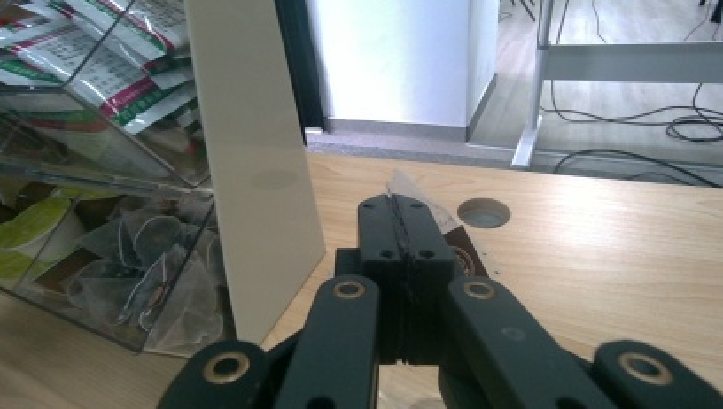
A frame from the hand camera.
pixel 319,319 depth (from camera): 2.5 inches
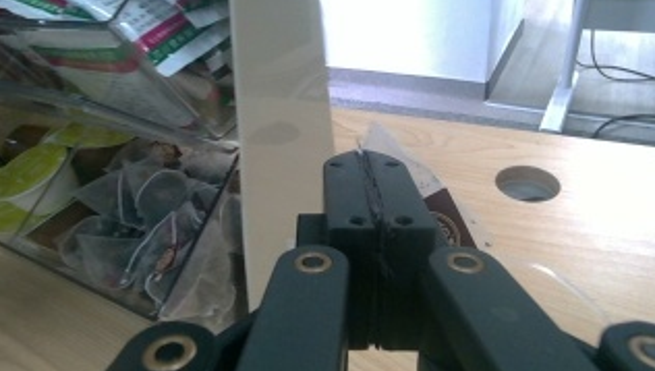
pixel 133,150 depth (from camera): 12.4 inches
